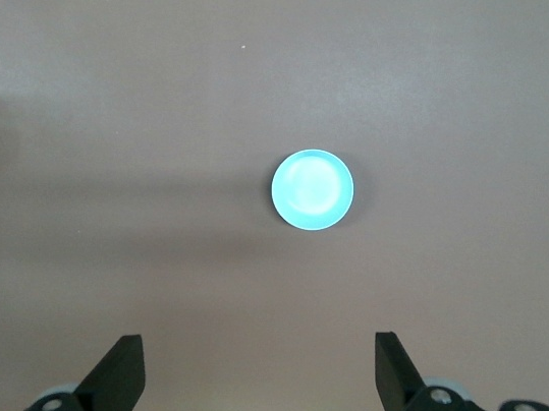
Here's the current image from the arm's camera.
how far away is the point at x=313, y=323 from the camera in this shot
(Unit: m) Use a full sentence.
The estimated depth of the point at x=313, y=323 from the camera is 0.665 m.

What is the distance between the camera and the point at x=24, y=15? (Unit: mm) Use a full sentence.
The point at x=24, y=15 is at a depth of 600 mm.

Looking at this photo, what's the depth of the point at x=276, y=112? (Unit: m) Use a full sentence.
The z-distance from the camera to the point at x=276, y=112 is 0.604 m.

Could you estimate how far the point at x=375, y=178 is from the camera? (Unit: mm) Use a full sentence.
The point at x=375, y=178 appears at a camera distance of 614 mm.

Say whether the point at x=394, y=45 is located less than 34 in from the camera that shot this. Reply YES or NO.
YES

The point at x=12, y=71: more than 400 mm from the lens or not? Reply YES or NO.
YES

